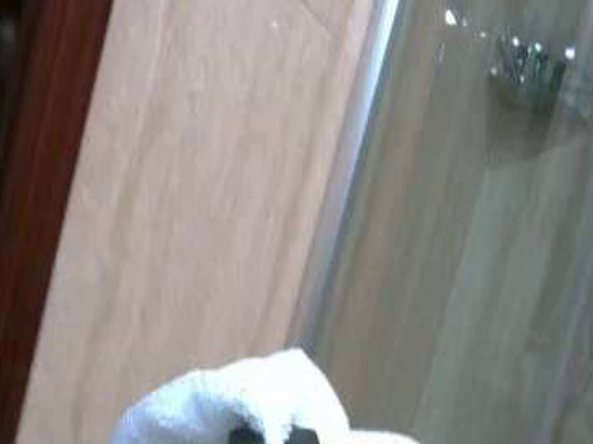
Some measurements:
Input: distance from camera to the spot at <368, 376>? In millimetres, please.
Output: 902
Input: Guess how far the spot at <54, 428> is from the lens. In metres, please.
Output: 0.589
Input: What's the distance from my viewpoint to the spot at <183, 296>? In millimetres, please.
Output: 719
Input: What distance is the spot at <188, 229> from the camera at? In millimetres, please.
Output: 702
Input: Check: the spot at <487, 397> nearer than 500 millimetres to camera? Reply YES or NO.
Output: NO.
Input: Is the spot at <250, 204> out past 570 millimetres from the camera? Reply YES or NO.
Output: YES.
